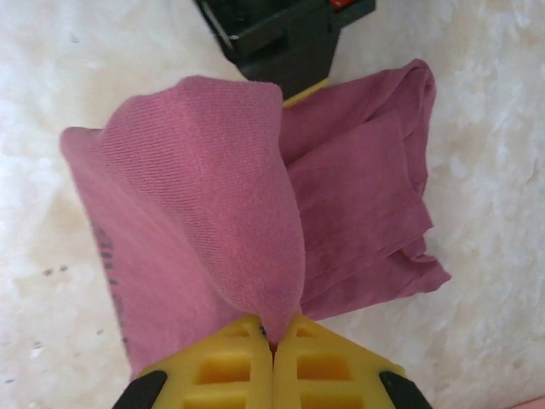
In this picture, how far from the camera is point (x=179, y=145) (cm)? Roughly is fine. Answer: 6cm
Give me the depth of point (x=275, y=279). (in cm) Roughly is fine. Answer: 8cm
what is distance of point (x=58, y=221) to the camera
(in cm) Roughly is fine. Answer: 21cm
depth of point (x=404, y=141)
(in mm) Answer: 272mm
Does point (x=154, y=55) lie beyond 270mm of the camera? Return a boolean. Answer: false
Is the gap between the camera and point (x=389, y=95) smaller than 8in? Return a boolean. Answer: false
